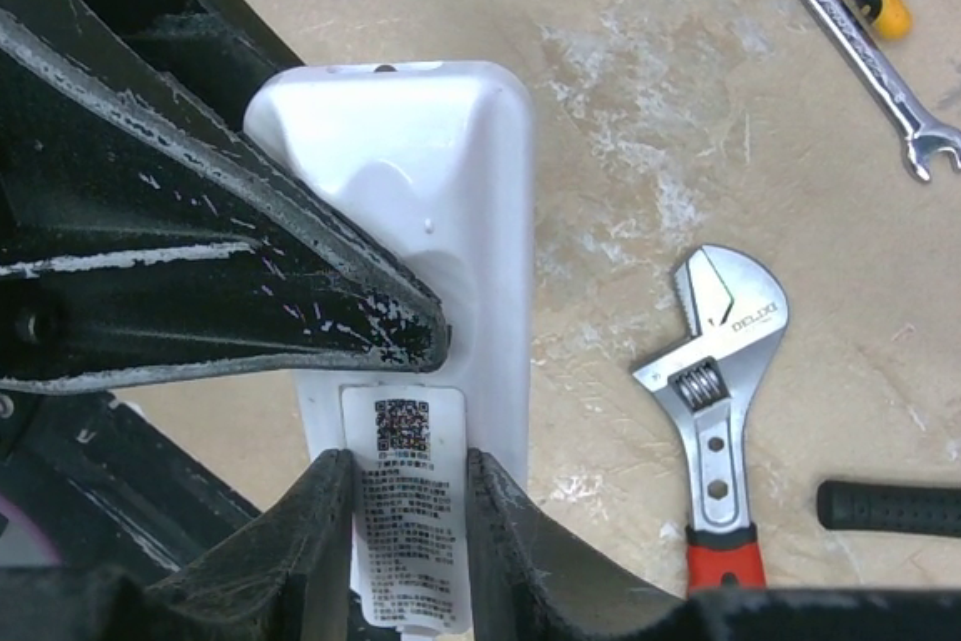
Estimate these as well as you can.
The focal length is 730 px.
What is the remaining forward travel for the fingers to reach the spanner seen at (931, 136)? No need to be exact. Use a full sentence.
Projected onto the approach axis, the distance from the fingertips to the spanner seen at (931, 136) comes to 0.16 m.
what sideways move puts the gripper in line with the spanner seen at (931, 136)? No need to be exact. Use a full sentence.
The TCP must translate sideways to align with the spanner seen at (931, 136), by 0.20 m right.
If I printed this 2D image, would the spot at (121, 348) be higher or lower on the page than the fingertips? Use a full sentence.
The spot at (121, 348) is higher in the 2D image.
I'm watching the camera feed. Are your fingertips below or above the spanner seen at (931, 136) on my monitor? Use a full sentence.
The fingertips appear below the spanner seen at (931, 136) in the picture.
